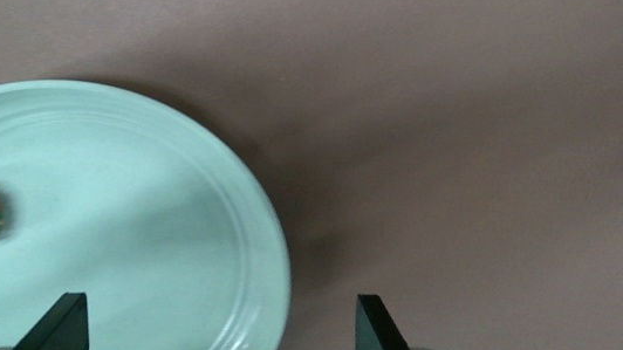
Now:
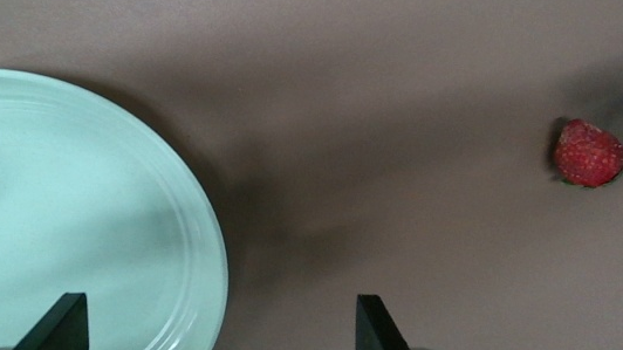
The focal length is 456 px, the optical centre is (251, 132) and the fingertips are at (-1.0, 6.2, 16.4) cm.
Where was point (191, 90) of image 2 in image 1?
[233, 82]
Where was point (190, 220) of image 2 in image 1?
[242, 213]
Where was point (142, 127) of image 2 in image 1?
[188, 122]
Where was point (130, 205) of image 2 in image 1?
[180, 204]
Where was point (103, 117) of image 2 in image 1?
[149, 118]
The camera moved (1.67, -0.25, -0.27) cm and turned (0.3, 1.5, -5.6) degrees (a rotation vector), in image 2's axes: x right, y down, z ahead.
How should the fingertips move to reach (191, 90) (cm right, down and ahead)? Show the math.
Match in image 1: (233, 82)
Lens distortion: small
Without the rotation = (233, 82) rotated by (-0.3, -1.5, 5.6) degrees = (226, 82)
Disparity in x = 226 − 191 = 35 px
Pixels from centre = 226 − 251 = -25 px
Depth = (focal length × move right − pixels from centre × move ahead) ÷ disparity = (456 × 1.67 − (-25) × (-0.27)) ÷ 35 = (761.52 − 6.75) ÷ 35 = 754.77 ÷ 35 = 21.6 cm
Right of the camera = (x − centre x) × depth ÷ focal length = (191 − 251) × 21.6 ÷ 456 = -2.8 cm
Down from the camera = (y − centre y) × depth ÷ focal length = (90 − 132) × 21.6 ÷ 456 = -2.0 cm
From the fingertips = (right, down, depth) − fingertips = (-2.8, -2.0, 21.6) − (-1.0, 6.2, 16.4) = (-1.8, -8.2, 5.2) cm
Is that point where the fingertips would close? no
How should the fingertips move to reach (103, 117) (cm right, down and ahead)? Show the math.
Match in image 1: (149, 118)
Lens distortion: small
Without the rotation = (149, 118) rotated by (-0.3, -1.5, 5.6) degrees = (138, 110)
Disparity in x = 138 − 103 = 35 px
Pixels from centre = 138 − 251 = -113 px
Depth = (focal length × move right − pixels from centre × move ahead) ÷ disparity = (456 × 1.67 − (-113) × (-0.27)) ÷ 35 = (761.52 − 30.51) ÷ 35 = 731.01 ÷ 35 = 20.9 cm
Right of the camera = (x − centre x) × depth ÷ focal length = (103 − 251) × 20.9 ÷ 456 = -6.8 cm
Down from the camera = (y − centre y) × depth ÷ focal length = (117 − 132) × 20.9 ÷ 456 = -0.7 cm
From the fingertips = (right, down, depth) − fingertips = (-6.8, -0.7, 20.9) − (-1.0, 6.2, 16.4) = (-5.8, -6.9, 4.5) cm
Is that point where the fingertips would close? no
